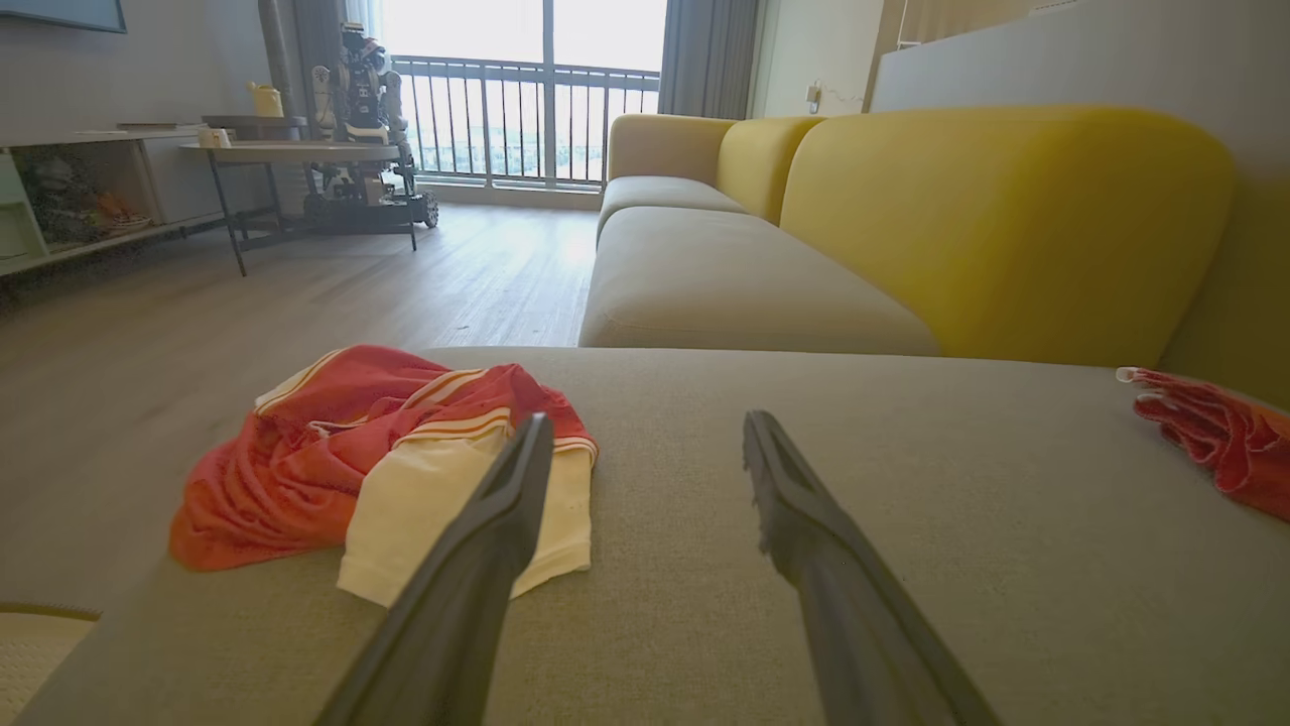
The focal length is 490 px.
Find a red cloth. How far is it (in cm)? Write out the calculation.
Position in the image: (270, 492)
Opposite edges: (181, 507), (529, 376)
Size in pixels = sqrt((529 - 181)^2 + (507 - 376)^2) = 372 px
Physical size ≈ 22.5 cm
Distance from the camera = focal length * physical size / size in pixels = 490 * 22.5 / 372 = 29.6 cm
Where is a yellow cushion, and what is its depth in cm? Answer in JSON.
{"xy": [1028, 220], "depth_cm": 68.6}
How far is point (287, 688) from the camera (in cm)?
21.0
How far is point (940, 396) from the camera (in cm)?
45.8
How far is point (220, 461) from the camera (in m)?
0.325
